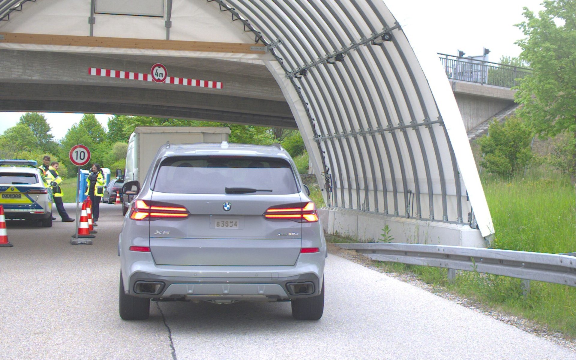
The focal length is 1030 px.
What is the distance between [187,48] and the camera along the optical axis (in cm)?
2597

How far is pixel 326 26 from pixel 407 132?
311cm

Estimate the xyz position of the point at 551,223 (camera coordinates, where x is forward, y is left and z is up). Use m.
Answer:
(16.67, -4.30, -0.76)

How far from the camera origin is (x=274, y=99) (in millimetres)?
49130

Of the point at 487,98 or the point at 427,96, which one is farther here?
the point at 487,98

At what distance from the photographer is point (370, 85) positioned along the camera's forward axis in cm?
2153

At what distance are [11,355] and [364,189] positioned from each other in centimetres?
1670

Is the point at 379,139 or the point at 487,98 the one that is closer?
the point at 379,139

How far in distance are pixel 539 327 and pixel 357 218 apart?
13381mm

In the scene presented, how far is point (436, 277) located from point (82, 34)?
47.4 ft

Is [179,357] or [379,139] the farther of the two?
[379,139]

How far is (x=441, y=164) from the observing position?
1897 centimetres

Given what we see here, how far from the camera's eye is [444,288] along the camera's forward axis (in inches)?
530

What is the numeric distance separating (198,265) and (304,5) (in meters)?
13.6

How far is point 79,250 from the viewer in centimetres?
1842

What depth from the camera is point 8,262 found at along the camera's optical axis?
15.9 meters

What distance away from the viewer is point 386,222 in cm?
2159

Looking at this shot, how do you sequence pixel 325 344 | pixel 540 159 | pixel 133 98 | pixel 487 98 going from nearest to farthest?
pixel 325 344, pixel 540 159, pixel 133 98, pixel 487 98

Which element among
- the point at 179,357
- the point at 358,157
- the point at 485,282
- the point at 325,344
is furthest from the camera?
the point at 358,157

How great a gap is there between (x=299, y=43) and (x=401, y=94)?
5.16 meters

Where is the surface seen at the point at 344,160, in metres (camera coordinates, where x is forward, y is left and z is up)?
(25.74, -1.47, 0.39)

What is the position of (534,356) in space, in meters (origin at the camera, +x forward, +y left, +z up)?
(8.57, -2.07, -1.49)

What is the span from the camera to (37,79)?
36.3 m
